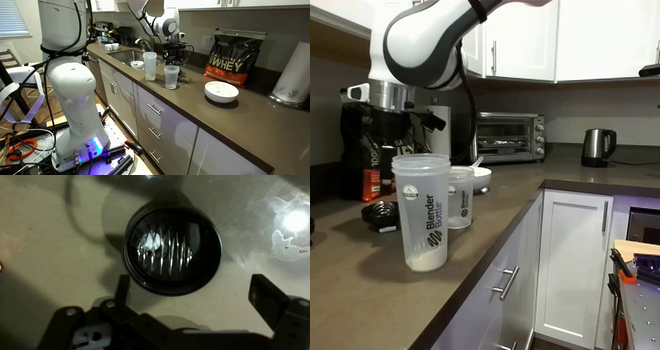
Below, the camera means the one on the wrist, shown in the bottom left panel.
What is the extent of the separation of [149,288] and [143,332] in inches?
5.69

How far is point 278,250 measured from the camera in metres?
0.250

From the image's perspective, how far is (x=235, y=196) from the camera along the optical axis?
22.6 cm

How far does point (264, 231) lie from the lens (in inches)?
9.51

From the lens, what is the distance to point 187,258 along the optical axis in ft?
0.741

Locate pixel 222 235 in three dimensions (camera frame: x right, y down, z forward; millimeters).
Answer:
(75, -29, 248)

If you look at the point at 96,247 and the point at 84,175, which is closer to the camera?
the point at 84,175

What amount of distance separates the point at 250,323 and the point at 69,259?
0.256 metres

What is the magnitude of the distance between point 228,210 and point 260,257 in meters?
0.069

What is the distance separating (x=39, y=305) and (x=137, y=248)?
0.647 ft

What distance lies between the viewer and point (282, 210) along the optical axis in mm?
229

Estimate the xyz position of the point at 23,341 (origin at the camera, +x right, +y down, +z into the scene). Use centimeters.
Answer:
(-22.0, 13.2, 36.6)

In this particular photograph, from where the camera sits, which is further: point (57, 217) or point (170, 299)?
point (170, 299)

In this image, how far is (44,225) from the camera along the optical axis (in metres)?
0.259

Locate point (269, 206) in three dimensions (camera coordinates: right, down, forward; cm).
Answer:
(11.6, -5.7, 22.8)

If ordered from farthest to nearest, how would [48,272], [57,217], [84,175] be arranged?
[48,272]
[57,217]
[84,175]

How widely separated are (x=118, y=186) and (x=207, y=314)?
200 mm

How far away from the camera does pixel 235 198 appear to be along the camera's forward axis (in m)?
0.227

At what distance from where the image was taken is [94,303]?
0.311m

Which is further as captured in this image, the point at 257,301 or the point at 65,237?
the point at 65,237

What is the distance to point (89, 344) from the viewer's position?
0.113 m

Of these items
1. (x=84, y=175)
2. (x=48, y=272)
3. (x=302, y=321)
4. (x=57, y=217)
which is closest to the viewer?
(x=302, y=321)

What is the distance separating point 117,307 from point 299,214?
0.710 feet
